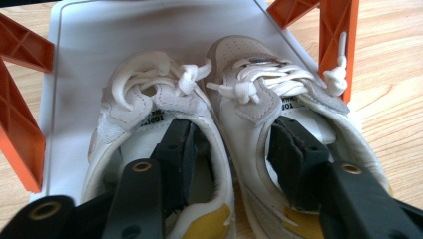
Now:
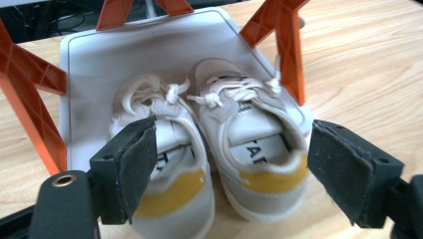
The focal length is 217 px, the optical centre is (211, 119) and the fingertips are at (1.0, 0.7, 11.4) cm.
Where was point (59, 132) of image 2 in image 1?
[36, 120]
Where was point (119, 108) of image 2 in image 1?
[109, 96]
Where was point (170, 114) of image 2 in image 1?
[183, 109]
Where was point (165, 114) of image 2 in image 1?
[175, 109]
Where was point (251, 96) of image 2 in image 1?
[298, 90]
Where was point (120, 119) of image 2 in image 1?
[110, 111]
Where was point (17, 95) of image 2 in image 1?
out of view
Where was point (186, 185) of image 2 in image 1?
[202, 235]
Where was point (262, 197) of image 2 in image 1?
out of view
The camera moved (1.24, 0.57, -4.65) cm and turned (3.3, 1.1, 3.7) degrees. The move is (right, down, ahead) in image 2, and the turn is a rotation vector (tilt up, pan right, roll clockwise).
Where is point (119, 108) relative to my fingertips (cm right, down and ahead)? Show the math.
In image 1: (109, 96)
Lens distortion: small
With the camera's turn undone = (109, 96) rotated by (-3.3, -1.1, -3.7) degrees = (103, 115)
Disparity in x = 103 − 119 = -16 px
Pixels from centre = 103 − 211 = -108 px
Depth = (focal length × move right − pixels from centre × move ahead) ÷ disparity = (217 × 1.24 − (-108) × (-4.65)) ÷ (-16) = (269.08 − 502.2) ÷ (-16) = -233.12 ÷ (-16) = 14.6 cm
Right of the camera = (x − centre x) × depth ÷ focal length = (119 − 211) × 14.6 ÷ 217 = -6.2 cm
Down from the camera = (y − centre y) × depth ÷ focal length = (108 − 119) × 14.6 ÷ 217 = -0.7 cm
Offset = (right, down, depth) − fingertips = (-6.2, -0.7, 14.6) − (1.0, 0.7, 11.4) = (-7.2, -1.4, 3.2) cm
Between the fingers? no
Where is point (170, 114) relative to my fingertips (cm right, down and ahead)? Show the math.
In image 1: (183, 109)
Lens distortion: small
With the camera's turn undone = (183, 109) rotated by (-3.3, -1.1, -3.7) degrees = (179, 123)
Disparity in x = 179 − 170 = 9 px, too small to triangulate
Estimated depth ≈ 14.4 cm
Right of the camera = (x − centre x) × depth ÷ focal length = (170 − 211) × 14.4 ÷ 217 = -2.7 cm
Down from the camera = (y − centre y) × depth ÷ focal length = (114 − 119) × 14.4 ÷ 217 = -0.3 cm
Offset = (right, down, depth) − fingertips = (-2.7, -0.3, 14.4) − (1.0, 0.7, 11.4) = (-3.7, -1.0, 3.0) cm
Between the fingers? no
